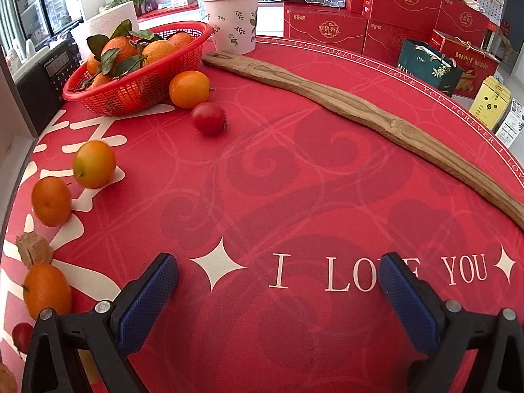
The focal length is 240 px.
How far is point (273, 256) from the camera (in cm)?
11.5
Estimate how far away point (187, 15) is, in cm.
111.9
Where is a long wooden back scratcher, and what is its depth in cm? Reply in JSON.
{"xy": [380, 125], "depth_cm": 16.3}
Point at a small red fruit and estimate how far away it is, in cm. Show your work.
Location: (208, 118)
Edges: (193, 124), (225, 114)
Size in pixels = √((225 − 193)² + (124 − 114)²) = 34 px
Physical size ≈ 2.3 cm
Depth = focal length × physical size ÷ size in pixels = 240 × 2.3 ÷ 34 = 16.2 cm
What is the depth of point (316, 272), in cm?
11.0
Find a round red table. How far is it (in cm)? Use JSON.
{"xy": [283, 175], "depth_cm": 14.4}
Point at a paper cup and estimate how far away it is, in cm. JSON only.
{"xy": [232, 22], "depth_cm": 21.4}
